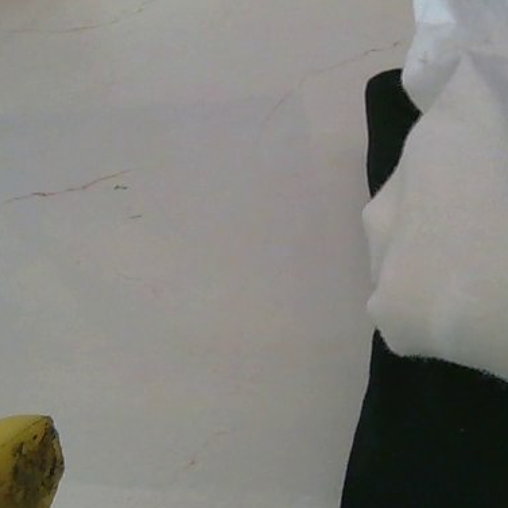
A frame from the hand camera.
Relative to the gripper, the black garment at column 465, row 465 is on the right.
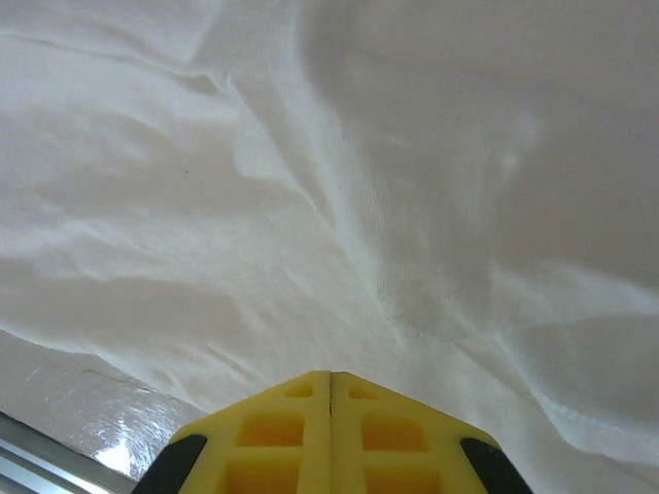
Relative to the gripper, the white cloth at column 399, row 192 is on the right.
